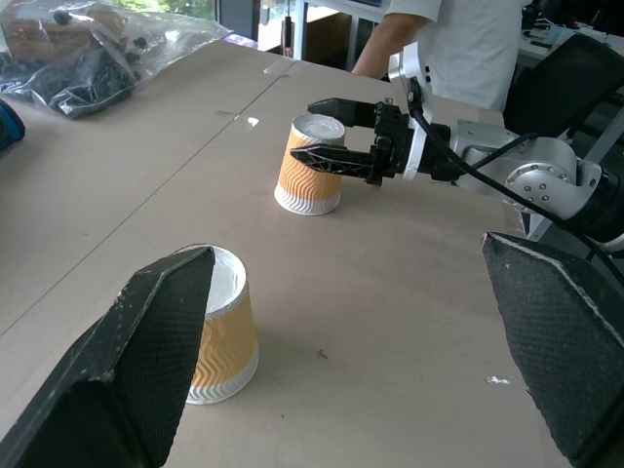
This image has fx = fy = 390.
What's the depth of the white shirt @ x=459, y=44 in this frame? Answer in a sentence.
The photo places the white shirt @ x=459, y=44 at a depth of 92.7 cm.

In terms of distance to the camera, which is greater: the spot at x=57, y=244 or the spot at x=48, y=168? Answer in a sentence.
From the camera's viewpoint, the farther of the spot at x=57, y=244 and the spot at x=48, y=168 is the spot at x=48, y=168.

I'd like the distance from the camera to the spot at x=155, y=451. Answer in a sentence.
The distance between the camera and the spot at x=155, y=451 comes out to 6.8 cm.

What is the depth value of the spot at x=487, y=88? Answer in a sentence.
By my estimate, the spot at x=487, y=88 is 94.6 cm from the camera.

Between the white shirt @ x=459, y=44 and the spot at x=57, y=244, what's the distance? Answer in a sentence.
A string stretched from the white shirt @ x=459, y=44 to the spot at x=57, y=244 would measure 96.0 cm.

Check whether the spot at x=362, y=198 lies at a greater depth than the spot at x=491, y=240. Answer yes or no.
Yes

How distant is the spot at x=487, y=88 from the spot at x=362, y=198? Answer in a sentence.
The actual distance between the spot at x=362, y=198 and the spot at x=487, y=88 is close to 72.2 cm.

